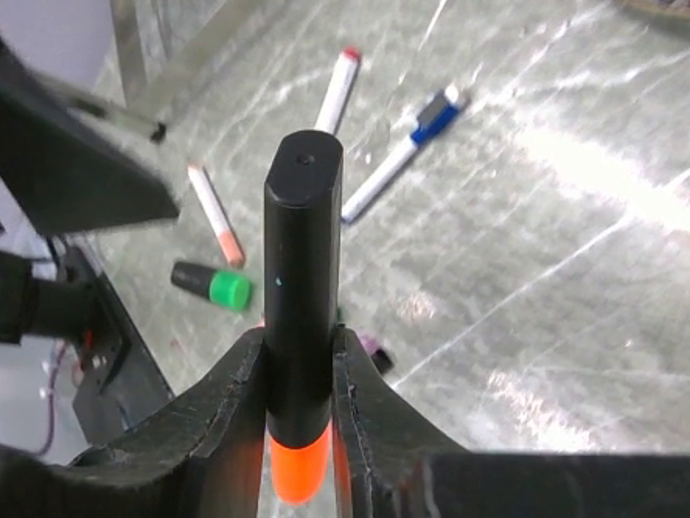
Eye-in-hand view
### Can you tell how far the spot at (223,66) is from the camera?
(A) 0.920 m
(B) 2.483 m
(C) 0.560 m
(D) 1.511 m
C

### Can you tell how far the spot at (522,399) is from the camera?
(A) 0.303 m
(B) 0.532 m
A

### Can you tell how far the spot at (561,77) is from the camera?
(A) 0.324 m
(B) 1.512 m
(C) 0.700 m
A

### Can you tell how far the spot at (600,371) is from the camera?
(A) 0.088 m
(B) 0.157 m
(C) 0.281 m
C

